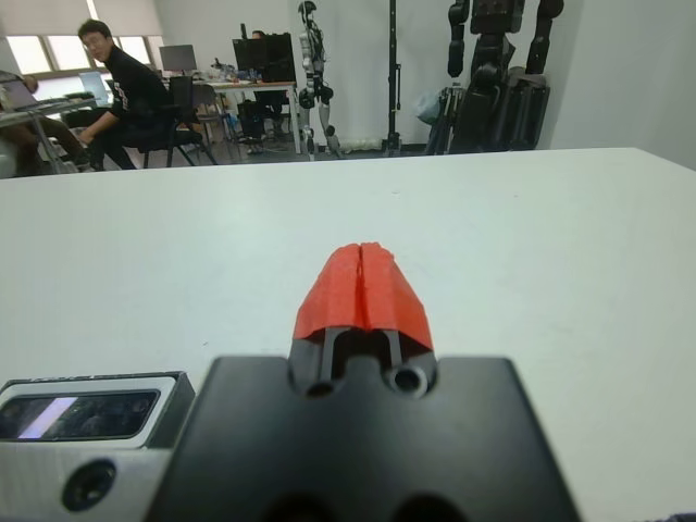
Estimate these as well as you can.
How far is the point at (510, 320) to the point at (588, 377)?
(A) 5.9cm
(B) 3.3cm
A

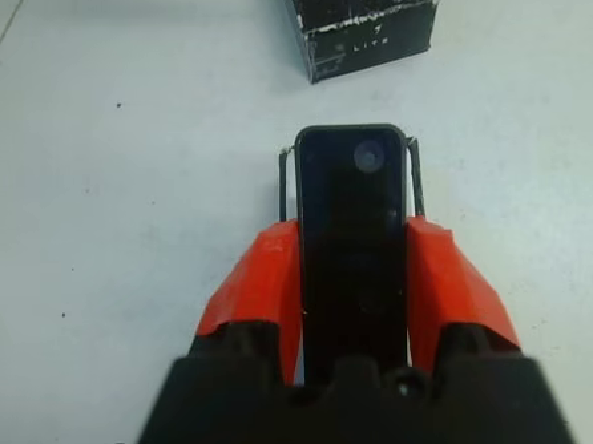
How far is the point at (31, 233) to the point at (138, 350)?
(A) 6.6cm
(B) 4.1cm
A

